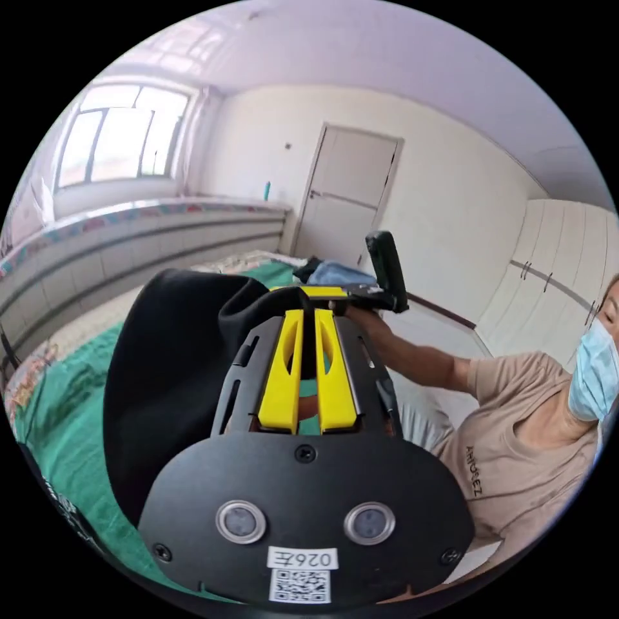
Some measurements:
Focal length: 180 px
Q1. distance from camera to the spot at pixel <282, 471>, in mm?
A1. Somewhere near 41mm.

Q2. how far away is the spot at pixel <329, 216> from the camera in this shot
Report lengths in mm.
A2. Roughly 2733mm from the viewpoint.

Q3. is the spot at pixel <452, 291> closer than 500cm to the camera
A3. yes

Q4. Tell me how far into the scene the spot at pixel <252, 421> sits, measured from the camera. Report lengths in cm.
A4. Close to 6.0cm.

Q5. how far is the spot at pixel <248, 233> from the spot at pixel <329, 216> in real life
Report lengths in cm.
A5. Roughly 134.7cm in a straight line.

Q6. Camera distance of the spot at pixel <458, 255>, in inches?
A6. Roughly 87.4in.

